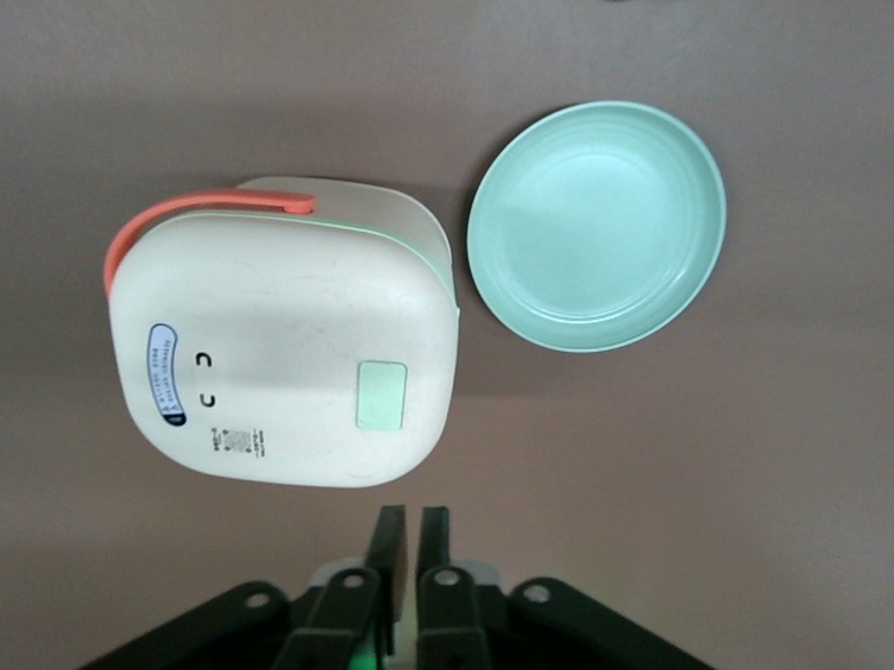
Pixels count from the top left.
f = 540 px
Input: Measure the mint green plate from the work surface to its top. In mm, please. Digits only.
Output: 19
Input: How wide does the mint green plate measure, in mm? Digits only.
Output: 198
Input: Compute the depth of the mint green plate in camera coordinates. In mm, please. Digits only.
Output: 434
